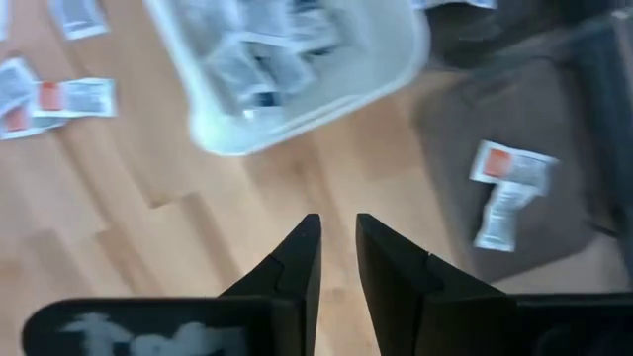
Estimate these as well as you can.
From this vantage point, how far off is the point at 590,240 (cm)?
~27.7 cm
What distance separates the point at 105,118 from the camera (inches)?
~10.0 in
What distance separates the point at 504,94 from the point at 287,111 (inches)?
~6.8 in
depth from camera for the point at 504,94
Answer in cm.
~25.4 cm
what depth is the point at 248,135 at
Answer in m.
~0.260 m
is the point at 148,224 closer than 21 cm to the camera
No
